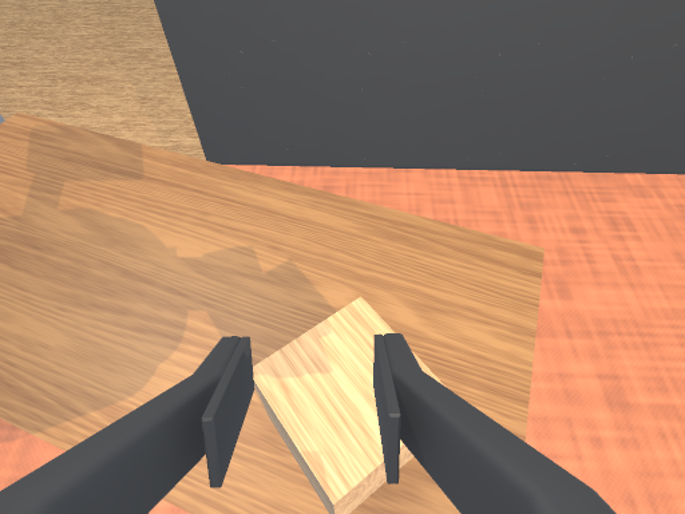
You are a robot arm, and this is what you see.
Which sits further from the lens, the cube at pixel (331, 404) or the point at (609, 115)?
Answer:
point at (609, 115)
Find the depth of the point at (216, 212). In centimetres, please.
Answer:
27.9
What's the distance to the point at (300, 510) from the camera position in centimetres?
Answer:
16.9
Determine whether the point at (561, 414) is located at a distance greater than 40 centimetres from the camera.
Answer:
no
If you measured from the camera, would the point at (40, 91) or the point at (608, 154) be closer?
Answer:
point at (608, 154)
what is distance between the cube at pixel (331, 404) and the point at (40, 91)
In centimetres, please.
Answer:
277.2
Is the point at (618, 354) more than 30 centimetres from where the picture was taken?
Answer:
no
